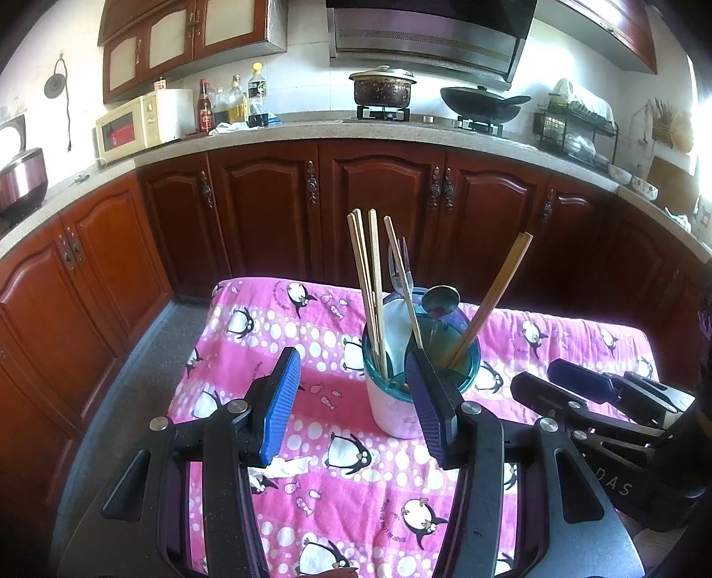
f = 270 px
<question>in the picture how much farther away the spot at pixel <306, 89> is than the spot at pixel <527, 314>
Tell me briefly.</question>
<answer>68.8cm.</answer>
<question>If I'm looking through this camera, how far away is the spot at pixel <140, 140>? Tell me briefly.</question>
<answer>I'd estimate 85.7cm.</answer>
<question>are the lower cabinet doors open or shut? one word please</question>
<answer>shut</answer>
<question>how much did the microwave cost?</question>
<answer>i can't tell the microwave's price from a photo.</answer>
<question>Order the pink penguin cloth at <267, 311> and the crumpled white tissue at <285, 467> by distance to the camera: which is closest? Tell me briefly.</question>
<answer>Pretty sure it's the crumpled white tissue.</answer>
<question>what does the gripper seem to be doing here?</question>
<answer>it looks like it's reaching toward a container of utensils on the table, maybe to take something out or put something in.</answer>
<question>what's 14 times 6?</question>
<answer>it's 84</answer>
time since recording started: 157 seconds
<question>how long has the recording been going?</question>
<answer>157 seconds</answer>
